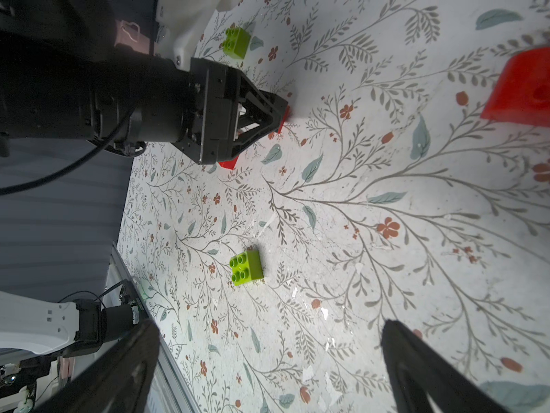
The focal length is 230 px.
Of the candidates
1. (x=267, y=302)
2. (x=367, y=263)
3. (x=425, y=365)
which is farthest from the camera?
(x=267, y=302)

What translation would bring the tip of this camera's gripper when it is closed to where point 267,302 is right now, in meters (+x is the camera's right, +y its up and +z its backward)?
(-0.008, -0.052, -0.169)

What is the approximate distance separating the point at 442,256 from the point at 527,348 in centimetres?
5.7

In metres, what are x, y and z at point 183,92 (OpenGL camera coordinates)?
(-0.069, 0.080, -0.172)

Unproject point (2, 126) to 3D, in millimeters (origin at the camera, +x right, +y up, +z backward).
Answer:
(-153, 42, -126)

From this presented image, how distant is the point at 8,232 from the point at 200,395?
0.617 m

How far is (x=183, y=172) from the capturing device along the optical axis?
1.432ft

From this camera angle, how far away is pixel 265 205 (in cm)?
28.2

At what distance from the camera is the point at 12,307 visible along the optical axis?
32.4 cm

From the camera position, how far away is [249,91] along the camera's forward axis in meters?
0.198

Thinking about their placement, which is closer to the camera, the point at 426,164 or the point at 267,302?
the point at 426,164

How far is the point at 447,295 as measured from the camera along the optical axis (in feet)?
0.515

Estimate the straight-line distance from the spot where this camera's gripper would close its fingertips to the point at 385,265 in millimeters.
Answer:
124

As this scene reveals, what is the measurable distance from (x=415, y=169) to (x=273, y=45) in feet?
0.770

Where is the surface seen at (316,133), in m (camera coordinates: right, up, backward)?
(0.043, 0.071, -0.240)

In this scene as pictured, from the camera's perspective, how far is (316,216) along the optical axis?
9.10 inches

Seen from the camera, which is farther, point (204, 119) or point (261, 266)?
point (261, 266)

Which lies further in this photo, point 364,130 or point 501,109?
point 364,130

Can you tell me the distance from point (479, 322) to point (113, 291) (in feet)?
2.580

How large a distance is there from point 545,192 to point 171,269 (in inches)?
18.76

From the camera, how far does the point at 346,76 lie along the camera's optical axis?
8.74 inches

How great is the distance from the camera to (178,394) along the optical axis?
1.231ft

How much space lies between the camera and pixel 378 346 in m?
0.183

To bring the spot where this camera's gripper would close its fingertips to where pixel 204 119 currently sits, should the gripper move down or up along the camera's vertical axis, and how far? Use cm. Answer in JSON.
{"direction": "up", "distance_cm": 10.7}

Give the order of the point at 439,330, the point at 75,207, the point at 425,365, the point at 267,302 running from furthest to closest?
the point at 75,207
the point at 267,302
the point at 439,330
the point at 425,365

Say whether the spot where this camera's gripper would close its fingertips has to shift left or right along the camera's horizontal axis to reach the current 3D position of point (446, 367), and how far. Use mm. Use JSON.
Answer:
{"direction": "right", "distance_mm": 50}

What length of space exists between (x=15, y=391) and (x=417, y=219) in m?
1.518
